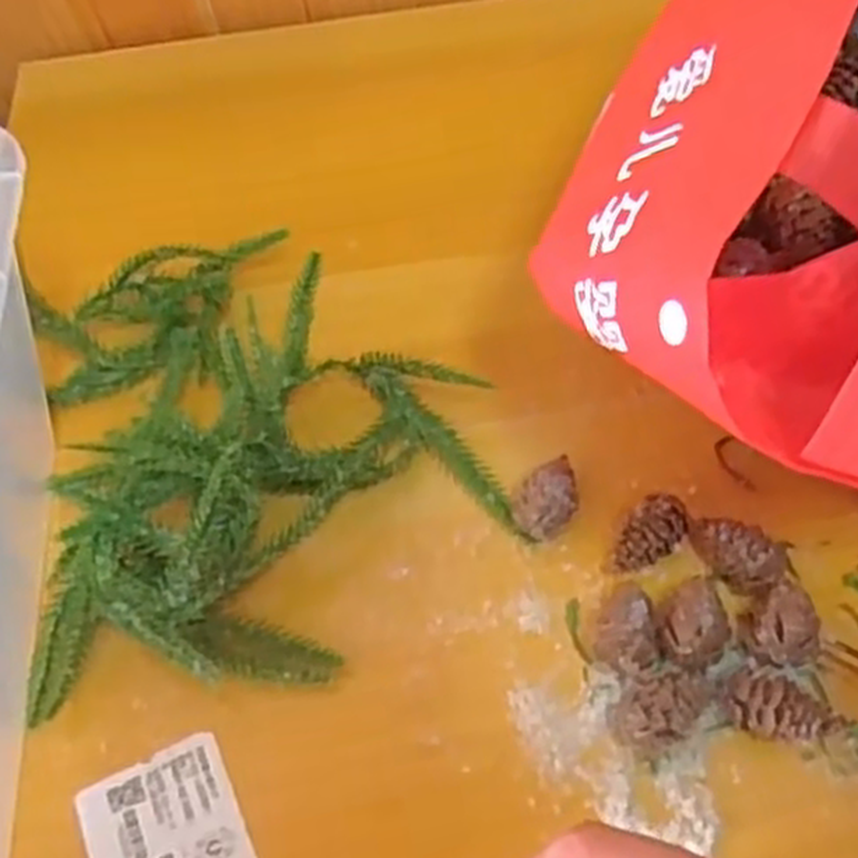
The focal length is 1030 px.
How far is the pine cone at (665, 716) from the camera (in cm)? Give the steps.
Edges: (608, 709), (704, 709)
True size ≈ 3.3 cm
Size in the image = 704 - 608 = 96 px
Depth = focal length * true size / size in the image = 1030 * 3.3 / 96 = 35.4 cm
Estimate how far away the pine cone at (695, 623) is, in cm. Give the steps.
Edges: (695, 576), (695, 670)
True size ≈ 3.3 cm
Size in the image = 670 - 576 = 94 px
Depth = focal length * true size / size in the image = 1030 * 3.3 / 94 = 36.2 cm
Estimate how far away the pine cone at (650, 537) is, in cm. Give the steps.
Edges: (614, 568), (681, 501)
True size ≈ 3.6 cm
Size in the image = sqrt((681 - 614)^2 + (568 - 501)^2) = 95 px
Depth = focal length * true size / size in the image = 1030 * 3.6 / 95 = 39.0 cm
